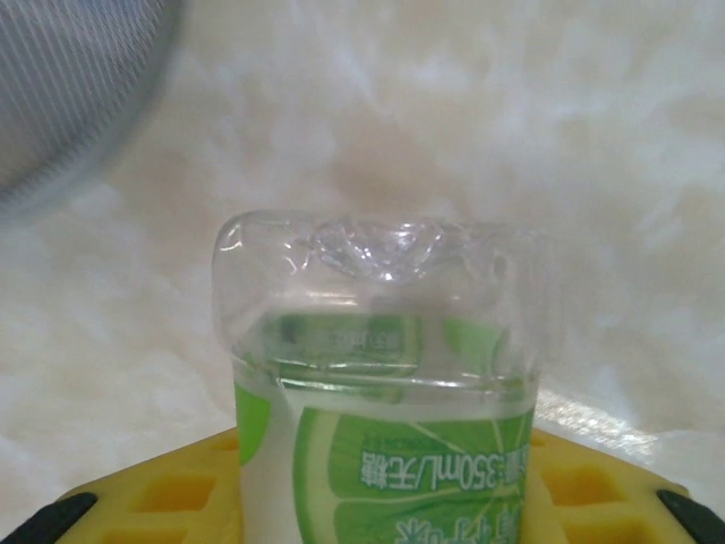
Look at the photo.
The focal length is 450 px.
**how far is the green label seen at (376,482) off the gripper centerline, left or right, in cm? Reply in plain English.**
That's 0.1 centimetres to the right.

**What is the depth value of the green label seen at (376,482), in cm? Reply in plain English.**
5.4 centimetres or so.

